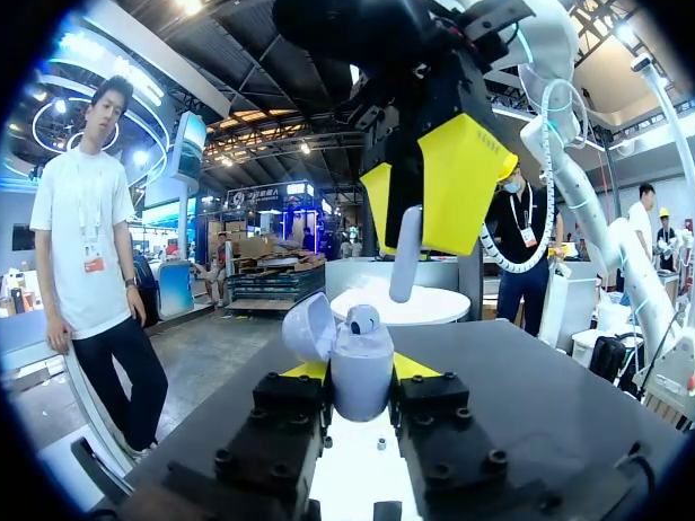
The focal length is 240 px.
> Could you work out the distance between the case located at (361, 367) and the spot at (311, 417)?
0.03 meters.
> How far is the spot at (256, 215) from where the picture was taken?
5.13 meters.
> How far into the scene is the spot at (311, 417), counting from the camera?
0.07 meters.
> Looking at this photo, what's the depth of the spot at (443, 93)?
0.06 meters.
> Let me know whether the case located at (361, 367) is farther from the camera than 0.04 meters.
Yes.
> Find the distance between the spot at (402, 137) and the spot at (209, 183).
6.70 meters.
> Determine whether the spot at (402, 137) is positioned farther from the camera than the spot at (209, 183).
No.
> How far away does the spot at (346, 222) sit from the point where this was shot?
5.29 meters.
